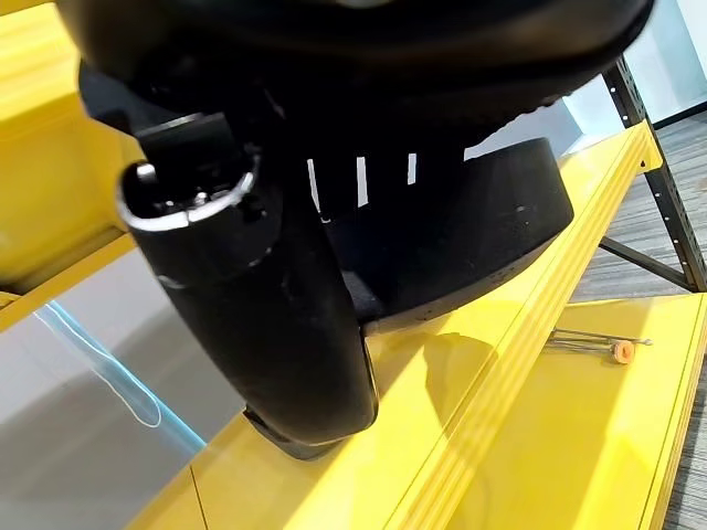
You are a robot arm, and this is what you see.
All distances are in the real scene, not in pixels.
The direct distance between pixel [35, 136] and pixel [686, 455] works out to 0.883 metres.
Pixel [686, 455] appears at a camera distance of 0.538 metres.
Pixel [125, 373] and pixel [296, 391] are 0.838 metres apart.
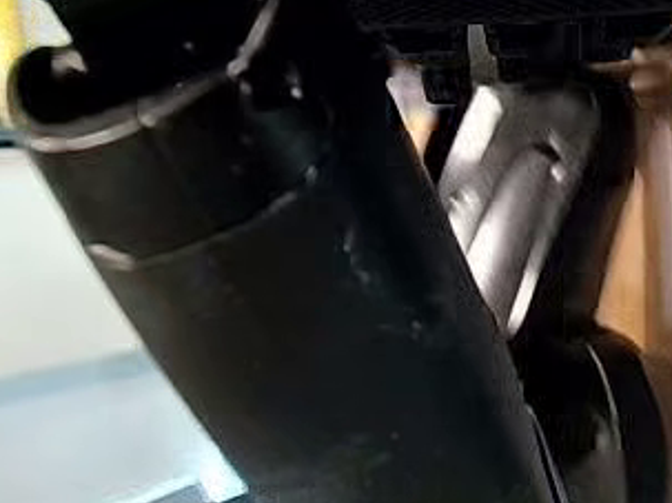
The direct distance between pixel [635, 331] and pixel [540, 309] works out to 0.060 metres.
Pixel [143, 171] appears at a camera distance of 0.058 metres.
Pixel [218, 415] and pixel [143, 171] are 0.028 metres apart.
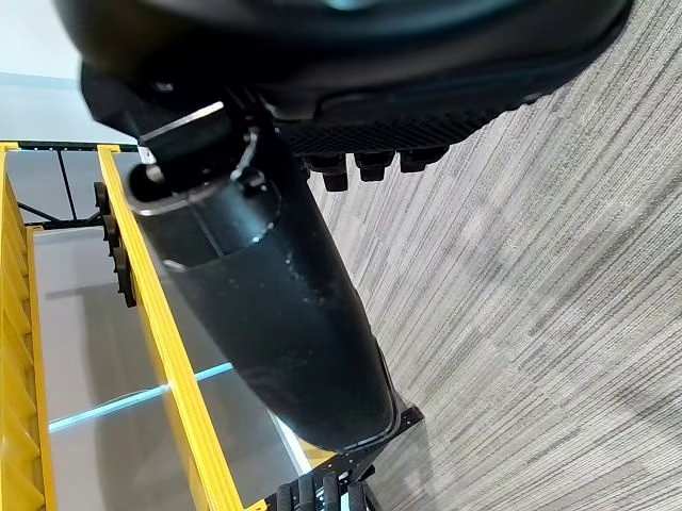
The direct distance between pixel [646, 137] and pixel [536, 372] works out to 0.466 metres.
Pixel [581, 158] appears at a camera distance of 0.564 metres.
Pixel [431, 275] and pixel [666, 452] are 0.530 metres apart.
